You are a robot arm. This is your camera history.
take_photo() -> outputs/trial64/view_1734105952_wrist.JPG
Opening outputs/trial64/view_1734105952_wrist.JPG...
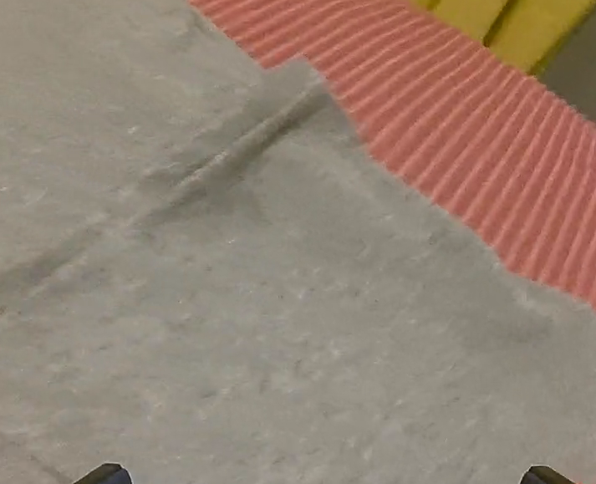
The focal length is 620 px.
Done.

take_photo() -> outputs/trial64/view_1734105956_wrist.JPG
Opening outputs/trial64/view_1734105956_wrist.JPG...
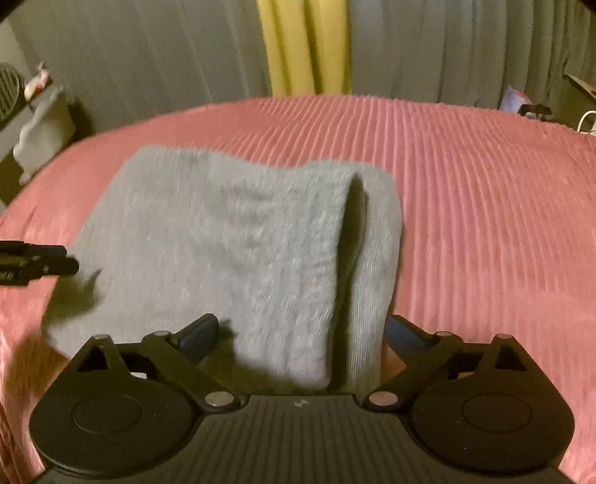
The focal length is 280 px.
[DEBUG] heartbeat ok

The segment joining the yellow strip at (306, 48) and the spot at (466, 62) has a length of 23.0 inches.
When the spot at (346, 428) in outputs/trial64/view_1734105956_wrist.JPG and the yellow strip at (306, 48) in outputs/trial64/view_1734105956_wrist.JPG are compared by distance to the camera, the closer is the spot at (346, 428) in outputs/trial64/view_1734105956_wrist.JPG.
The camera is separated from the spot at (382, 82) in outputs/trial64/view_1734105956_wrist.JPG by 32.8 inches.
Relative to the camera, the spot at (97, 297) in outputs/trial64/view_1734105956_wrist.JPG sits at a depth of 7.6 inches.
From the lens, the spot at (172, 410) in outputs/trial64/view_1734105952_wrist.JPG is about 7.9 inches away.
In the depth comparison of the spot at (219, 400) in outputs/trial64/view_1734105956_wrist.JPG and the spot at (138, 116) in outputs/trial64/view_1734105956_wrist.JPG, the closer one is the spot at (219, 400) in outputs/trial64/view_1734105956_wrist.JPG.
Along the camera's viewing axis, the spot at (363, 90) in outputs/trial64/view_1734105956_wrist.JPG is 34.6 inches out.
